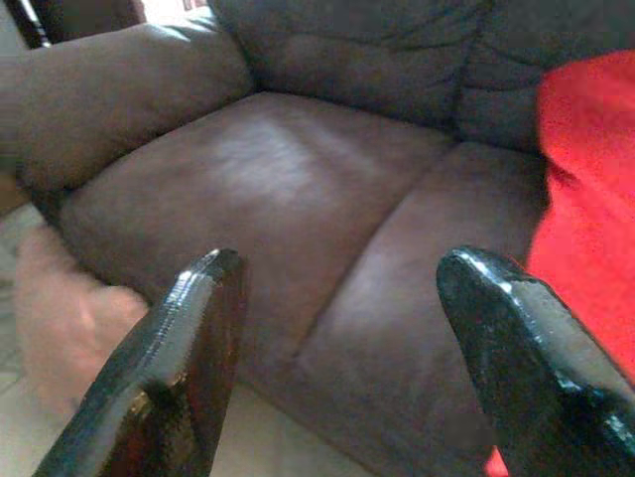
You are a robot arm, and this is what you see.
How far does the camera sit from point (431,26), in metres? No need to be exact. Reply in plain English. -> As far as I can tell, point (431,26) is 0.71 meters from the camera.
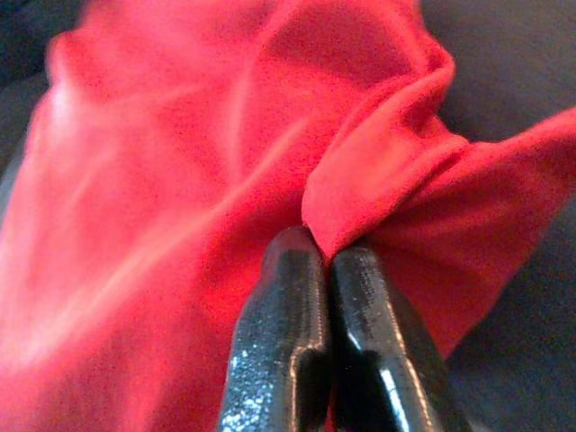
How far does the camera sit from point (14,211), in metres? No need to be exact. Reply in plain English. -> As far as I can tell, point (14,211) is 0.16 meters from the camera.
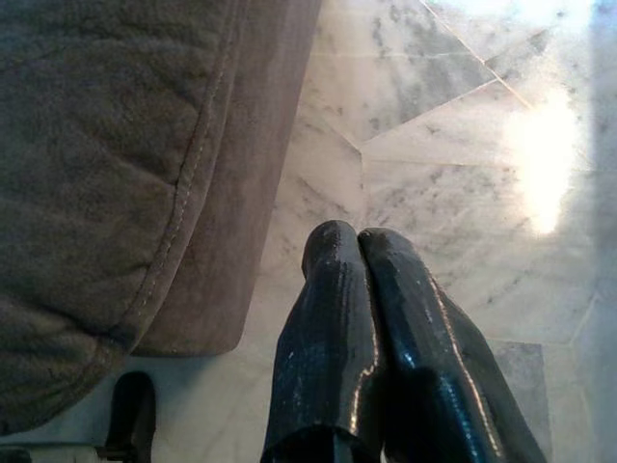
How far does the camera sit from point (494,73), in metres? No need to be exact. Reply in plain English. -> As far as I can tell, point (494,73) is 0.77 meters from the camera.
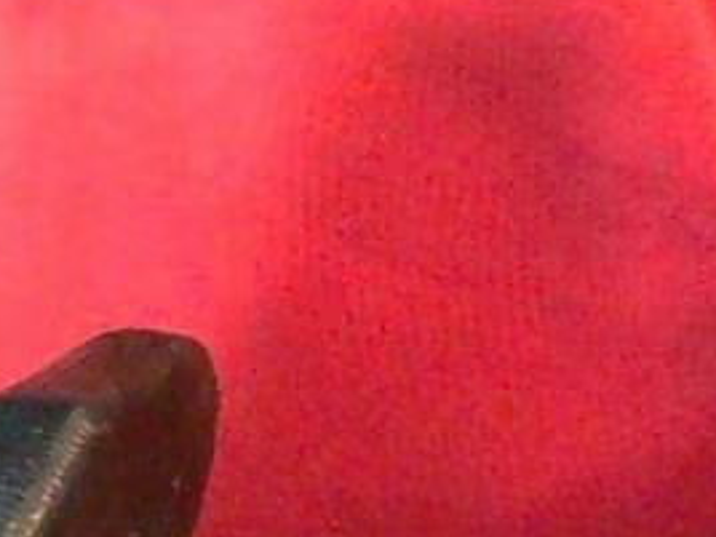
How far does the camera sit from point (199,308), in metres? No need to be exact. Reply in plain English. -> As far as I can tell, point (199,308) is 0.15 meters from the camera.
